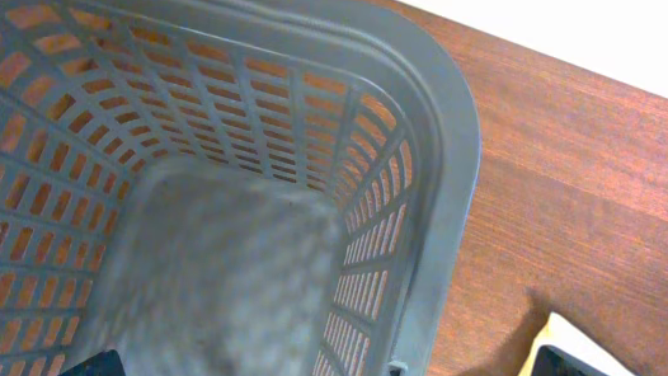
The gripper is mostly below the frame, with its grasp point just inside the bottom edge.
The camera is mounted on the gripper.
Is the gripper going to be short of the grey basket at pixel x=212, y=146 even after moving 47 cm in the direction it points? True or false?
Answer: false
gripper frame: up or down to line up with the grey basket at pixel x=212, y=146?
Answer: down
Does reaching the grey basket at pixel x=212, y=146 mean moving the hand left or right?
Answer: left
